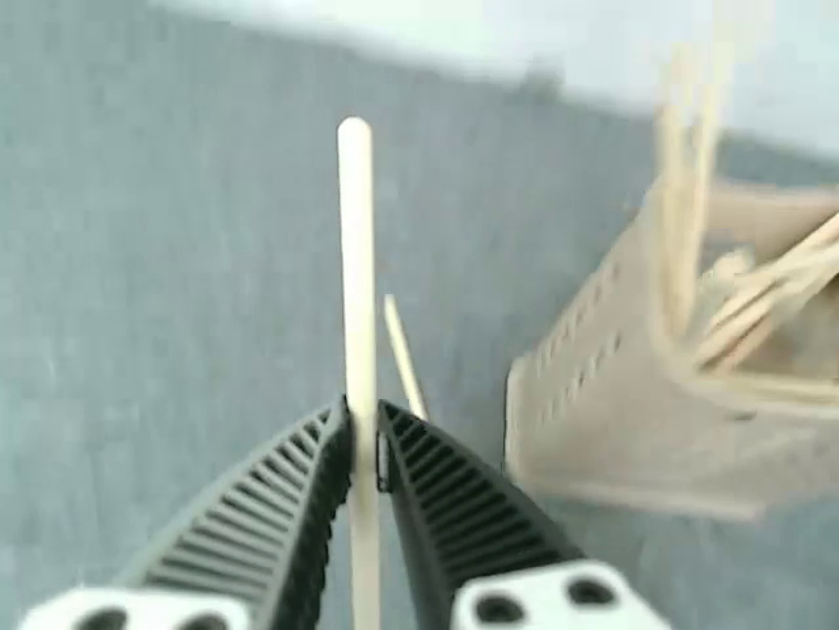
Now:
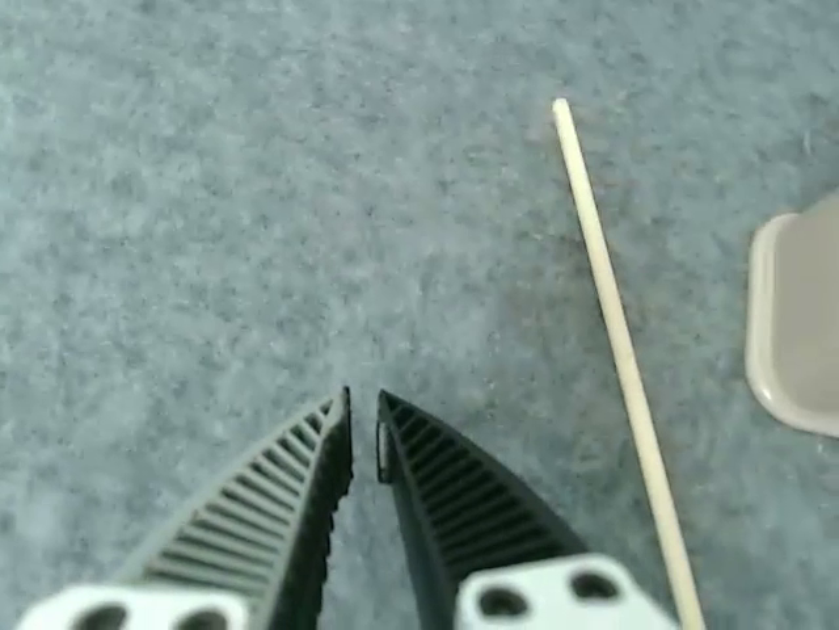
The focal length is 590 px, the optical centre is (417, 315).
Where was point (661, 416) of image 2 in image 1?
hidden
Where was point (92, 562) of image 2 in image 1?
hidden
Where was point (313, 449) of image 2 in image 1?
on the gripper
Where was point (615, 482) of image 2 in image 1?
hidden
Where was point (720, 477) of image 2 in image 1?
hidden
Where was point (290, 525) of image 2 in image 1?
on the gripper
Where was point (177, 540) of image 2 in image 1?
on the gripper
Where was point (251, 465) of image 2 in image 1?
on the gripper
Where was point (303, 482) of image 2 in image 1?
on the gripper
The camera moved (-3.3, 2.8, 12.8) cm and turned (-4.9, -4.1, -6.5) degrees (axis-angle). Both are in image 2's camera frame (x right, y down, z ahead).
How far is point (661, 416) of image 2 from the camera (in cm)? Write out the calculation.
Same point in image 1: hidden, so can't triangulate
Estimated depth ~ 17.6 cm
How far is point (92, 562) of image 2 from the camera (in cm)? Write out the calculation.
Same point in image 1: hidden, so can't triangulate
Estimated depth ~ 14.7 cm
